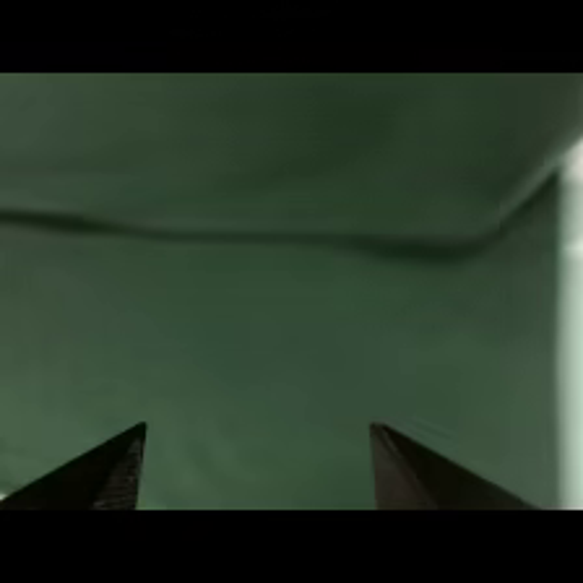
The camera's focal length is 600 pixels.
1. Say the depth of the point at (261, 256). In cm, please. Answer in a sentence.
In this image, the depth of the point at (261, 256) is roughly 24.2 centimeters.
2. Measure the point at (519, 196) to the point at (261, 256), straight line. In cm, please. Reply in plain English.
Straight-line distance, the point at (519, 196) to the point at (261, 256): 9.9 centimeters.
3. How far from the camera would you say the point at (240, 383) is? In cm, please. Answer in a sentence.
The camera is separated from the point at (240, 383) by 27.6 centimeters.
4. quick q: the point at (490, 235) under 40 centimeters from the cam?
yes
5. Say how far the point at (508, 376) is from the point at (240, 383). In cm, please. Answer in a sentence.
In the real scene, the point at (508, 376) and the point at (240, 383) are separated by 11.7 centimeters, point to point.
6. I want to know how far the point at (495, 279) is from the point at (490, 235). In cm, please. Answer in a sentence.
The estimated distance from the point at (490, 235) to the point at (495, 279) is 1.5 centimeters.
